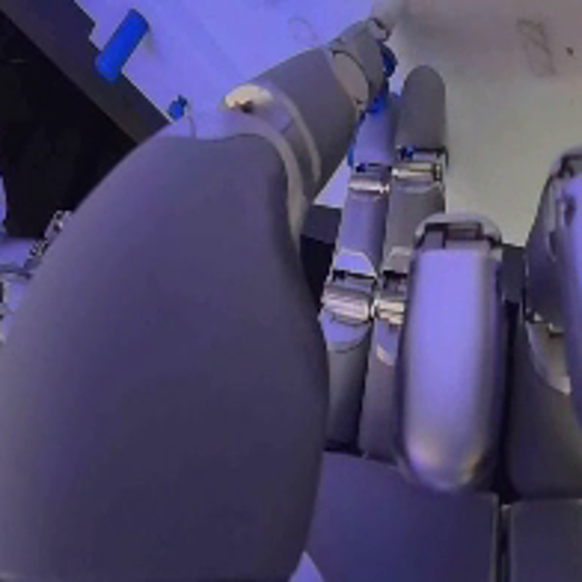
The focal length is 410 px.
[INFO] the surface at <571, 120> distance from viewpoint: 0.119 meters
[INFO] distance from camera to the surface at <111, 60>: 0.209 meters
[INFO] distance from the surface at <120, 63> to the surface at <461, 197>: 0.209 meters
